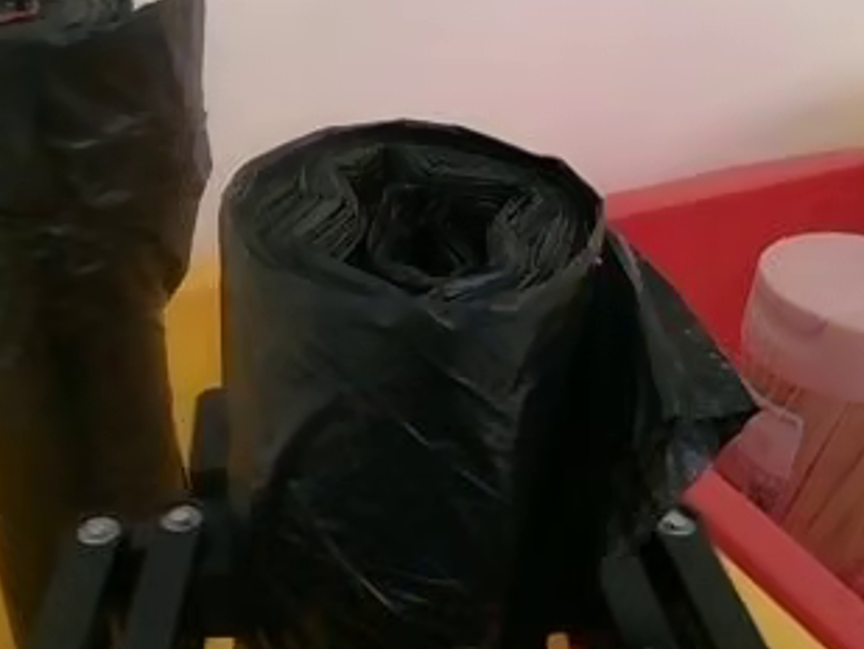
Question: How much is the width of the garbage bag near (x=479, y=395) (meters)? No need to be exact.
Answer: About 0.06 meters.

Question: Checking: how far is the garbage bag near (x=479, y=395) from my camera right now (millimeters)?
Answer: About 117 millimeters.

